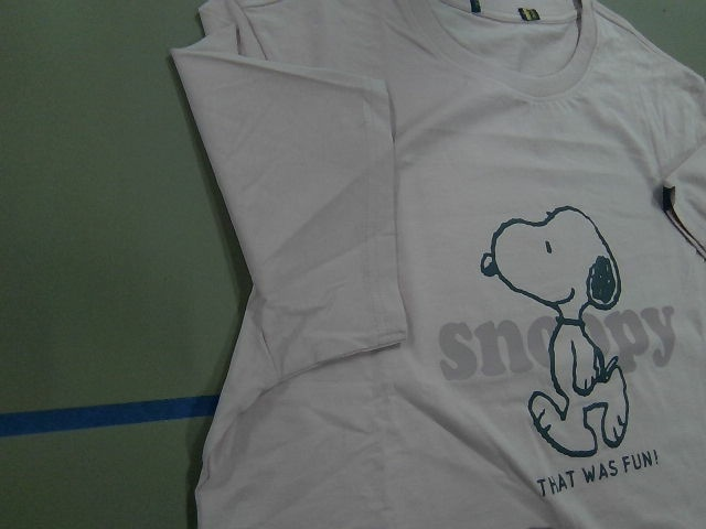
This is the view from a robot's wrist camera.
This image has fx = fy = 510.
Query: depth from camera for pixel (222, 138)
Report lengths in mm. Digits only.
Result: 298
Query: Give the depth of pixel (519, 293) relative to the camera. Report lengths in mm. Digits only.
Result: 347
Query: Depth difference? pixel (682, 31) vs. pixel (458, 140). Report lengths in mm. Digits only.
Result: 131
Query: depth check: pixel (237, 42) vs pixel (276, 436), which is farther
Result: pixel (237, 42)
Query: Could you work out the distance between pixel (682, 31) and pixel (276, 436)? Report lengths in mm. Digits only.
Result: 526
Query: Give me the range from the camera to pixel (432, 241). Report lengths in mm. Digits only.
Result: 333
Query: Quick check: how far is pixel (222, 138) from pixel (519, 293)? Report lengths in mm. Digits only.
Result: 215
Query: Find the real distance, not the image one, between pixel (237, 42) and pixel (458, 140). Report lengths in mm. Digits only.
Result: 159
